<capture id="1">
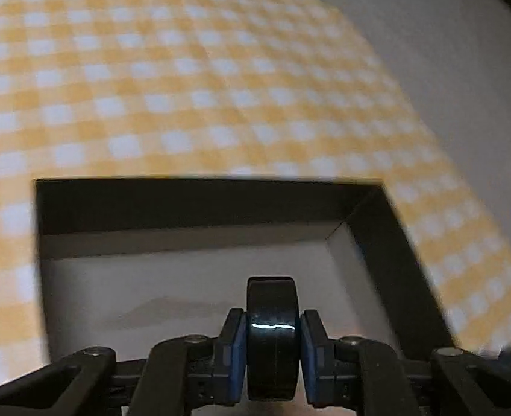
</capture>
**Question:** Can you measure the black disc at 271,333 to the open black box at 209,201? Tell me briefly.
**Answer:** About 10.8cm, straight-line.

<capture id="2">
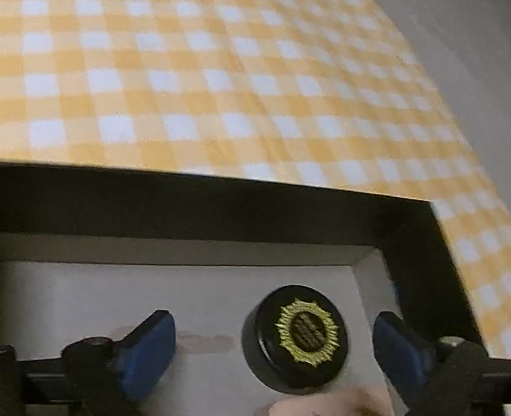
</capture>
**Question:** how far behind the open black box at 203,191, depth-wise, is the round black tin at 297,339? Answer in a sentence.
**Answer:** Depth difference is 2.7cm.

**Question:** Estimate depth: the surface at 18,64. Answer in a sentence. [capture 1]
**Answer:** It's about 29.1cm away.

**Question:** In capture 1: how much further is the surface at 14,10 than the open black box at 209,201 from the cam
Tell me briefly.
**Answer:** Roughly 9.3cm.

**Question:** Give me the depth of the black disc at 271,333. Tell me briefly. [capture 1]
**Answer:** Looks like 13.1cm.

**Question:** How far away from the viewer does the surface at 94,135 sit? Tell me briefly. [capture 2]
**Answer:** About 22.5cm from the camera.

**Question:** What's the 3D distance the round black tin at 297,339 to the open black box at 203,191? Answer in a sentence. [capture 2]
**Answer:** It comes to 7.8cm.

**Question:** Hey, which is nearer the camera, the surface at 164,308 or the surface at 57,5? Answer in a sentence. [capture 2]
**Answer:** The surface at 164,308 is nearer the lens.

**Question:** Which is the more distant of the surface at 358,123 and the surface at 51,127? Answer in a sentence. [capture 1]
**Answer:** It's the surface at 358,123.

